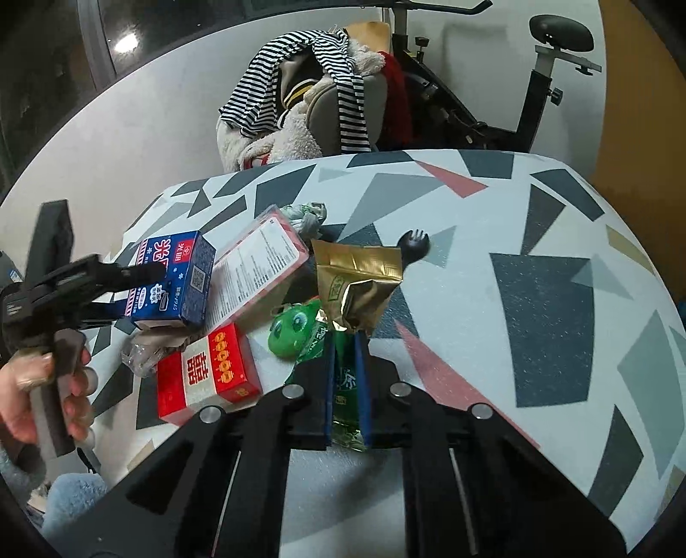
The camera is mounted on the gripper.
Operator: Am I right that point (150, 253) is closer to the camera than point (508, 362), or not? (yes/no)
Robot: No.
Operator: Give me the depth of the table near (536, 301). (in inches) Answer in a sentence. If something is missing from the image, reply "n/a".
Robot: I'd estimate 6.7 in.
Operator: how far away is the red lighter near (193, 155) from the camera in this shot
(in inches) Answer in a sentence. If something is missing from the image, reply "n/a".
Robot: n/a
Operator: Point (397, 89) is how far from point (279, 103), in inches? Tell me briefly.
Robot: 14.3 in or so.
